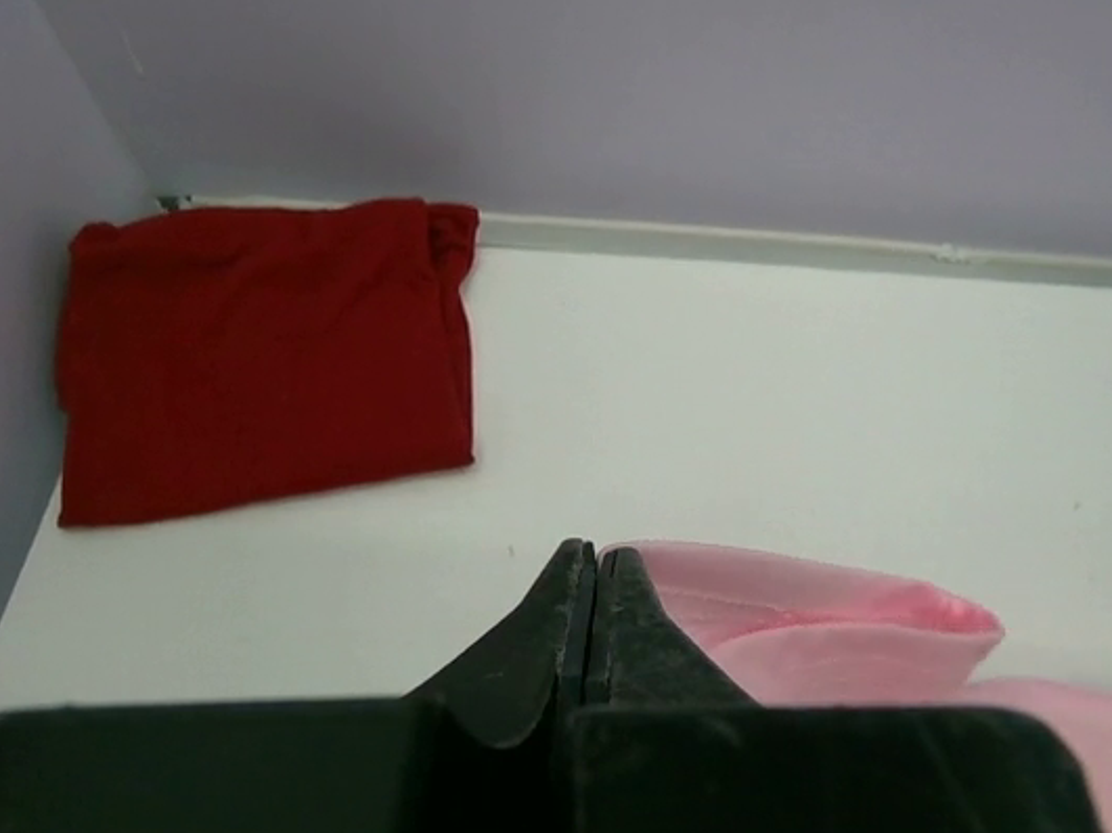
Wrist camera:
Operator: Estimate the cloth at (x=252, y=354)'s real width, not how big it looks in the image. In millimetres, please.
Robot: Approximately 250 millimetres.
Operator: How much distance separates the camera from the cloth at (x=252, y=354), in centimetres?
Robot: Approximately 51.3 centimetres.
